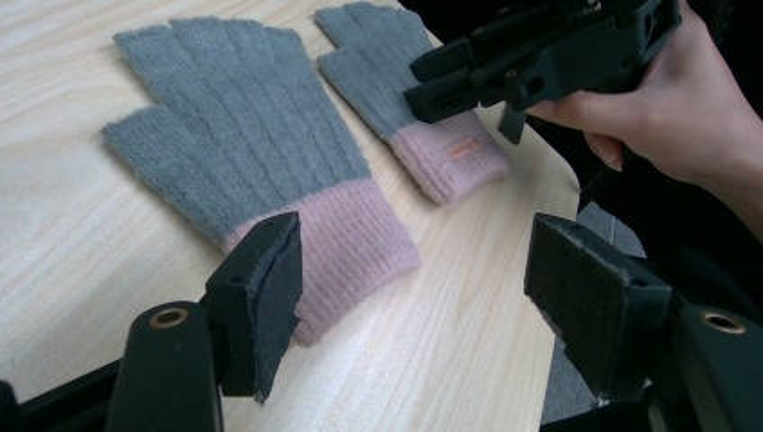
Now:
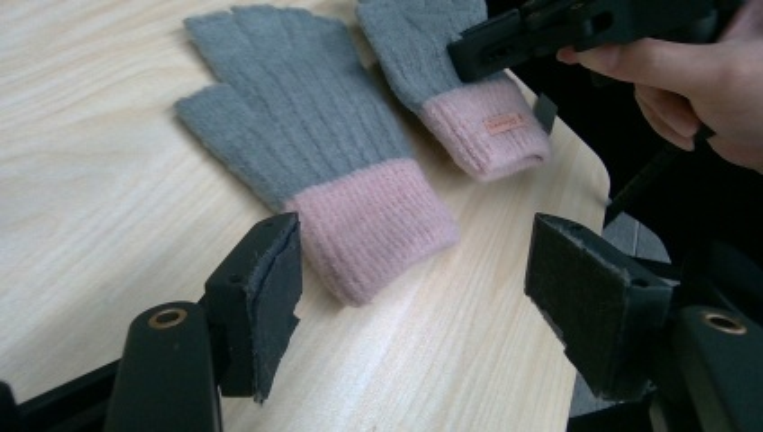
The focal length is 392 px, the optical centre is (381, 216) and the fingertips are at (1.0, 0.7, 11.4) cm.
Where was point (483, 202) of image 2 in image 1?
[446, 222]
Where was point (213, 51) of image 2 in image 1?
[148, 69]
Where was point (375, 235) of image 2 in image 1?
[326, 266]
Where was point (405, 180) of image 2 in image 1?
[362, 203]
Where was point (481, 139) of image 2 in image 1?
[444, 170]
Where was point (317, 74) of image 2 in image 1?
[267, 91]
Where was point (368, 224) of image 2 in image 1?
[318, 254]
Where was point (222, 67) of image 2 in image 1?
[159, 86]
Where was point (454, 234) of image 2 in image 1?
[414, 259]
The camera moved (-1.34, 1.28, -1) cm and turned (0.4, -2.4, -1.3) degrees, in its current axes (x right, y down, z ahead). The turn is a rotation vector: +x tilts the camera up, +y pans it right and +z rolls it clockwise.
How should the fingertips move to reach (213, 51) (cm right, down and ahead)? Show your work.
Same point in image 1: (148, 69)
Lens distortion: small
With the camera's turn undone = (148, 69) rotated by (-0.4, 2.4, 1.3) degrees = (173, 71)
Disparity in x = 173 − 213 = -40 px
Pixels from centre = 173 − 381 = -208 px
Depth = (focal length × move right − pixels from centre × move ahead) ÷ disparity = (392 × (-1.34) − (-208) × (-1)) ÷ (-40) = (-525.28 − 208) ÷ (-40) = -733.28 ÷ (-40) = 18.3 cm
Right of the camera = (x − centre x) × depth ÷ focal length = (213 − 381) × 18.3 ÷ 392 = -7.8 cm
Down from the camera = (y − centre y) × depth ÷ focal length = (51 − 216) × 18.3 ÷ 392 = -7.7 cm
From the fingertips = (right, down, depth) − fingertips = (-7.8, -7.7, 18.3) − (1.0, 0.7, 11.4) = (-8.8, -8.4, 6.9) cm
Would closing now pinch that exact spot? no
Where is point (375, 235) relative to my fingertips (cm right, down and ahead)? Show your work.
Same point in image 1: (326, 266)
Lens distortion: small
With the camera's turn undone = (326, 266) rotated by (-0.4, 2.4, 1.3) degrees = (341, 267)
Disparity in x = 341 − 375 = -34 px
Pixels from centre = 341 − 381 = -40 px
Depth = (focal length × move right − pixels from centre × move ahead) ÷ disparity = (392 × (-1.34) − (-40) × (-1)) ÷ (-34) = (-525.28 − 40) ÷ (-34) = -565.28 ÷ (-34) = 16.6 cm
Right of the camera = (x − centre x) × depth ÷ focal length = (375 − 381) × 16.6 ÷ 392 = -0.3 cm
Down from the camera = (y − centre y) × depth ÷ focal length = (235 − 216) × 16.6 ÷ 392 = 0.8 cm
From the fingertips = (right, down, depth) − fingertips = (-0.3, 0.8, 16.6) − (1.0, 0.7, 11.4) = (-1.3, 0.1, 5.2) cm
Would closing now pinch that exact spot? no
